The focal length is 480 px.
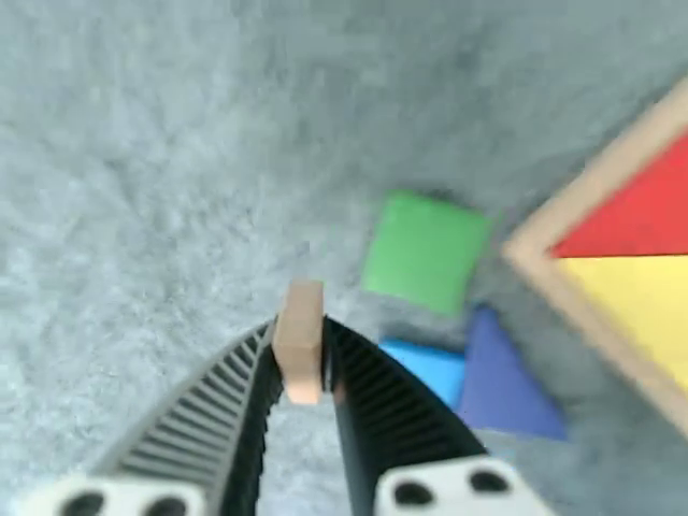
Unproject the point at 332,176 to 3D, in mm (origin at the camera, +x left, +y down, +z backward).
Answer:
(4, -29, -171)

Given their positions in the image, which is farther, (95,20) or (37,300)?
(37,300)

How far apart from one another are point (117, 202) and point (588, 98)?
0.166 meters

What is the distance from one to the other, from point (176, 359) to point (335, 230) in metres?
0.085

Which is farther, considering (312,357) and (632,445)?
(632,445)

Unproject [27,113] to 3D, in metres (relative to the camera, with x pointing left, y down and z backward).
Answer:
(0.111, -0.051, -0.170)

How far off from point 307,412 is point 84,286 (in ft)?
0.332

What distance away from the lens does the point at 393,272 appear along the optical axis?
0.171 metres

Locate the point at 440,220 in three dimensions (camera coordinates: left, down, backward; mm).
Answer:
(-33, -13, -163)

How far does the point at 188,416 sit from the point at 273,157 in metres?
0.104

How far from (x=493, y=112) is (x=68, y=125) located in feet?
0.481

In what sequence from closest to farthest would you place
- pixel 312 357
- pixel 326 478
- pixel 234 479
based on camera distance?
pixel 234 479 < pixel 312 357 < pixel 326 478

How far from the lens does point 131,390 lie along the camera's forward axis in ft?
0.665

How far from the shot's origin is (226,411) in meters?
0.091

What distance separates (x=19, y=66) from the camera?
0.166m

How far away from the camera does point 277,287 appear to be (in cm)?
18.5

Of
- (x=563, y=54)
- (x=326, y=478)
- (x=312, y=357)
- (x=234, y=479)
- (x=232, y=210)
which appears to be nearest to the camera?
(x=234, y=479)

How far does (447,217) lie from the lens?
0.534ft

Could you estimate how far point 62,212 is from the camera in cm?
18.1

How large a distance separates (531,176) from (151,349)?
6.23 inches

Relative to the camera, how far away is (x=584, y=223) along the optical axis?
6.36 inches

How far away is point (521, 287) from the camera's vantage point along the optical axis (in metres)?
0.179
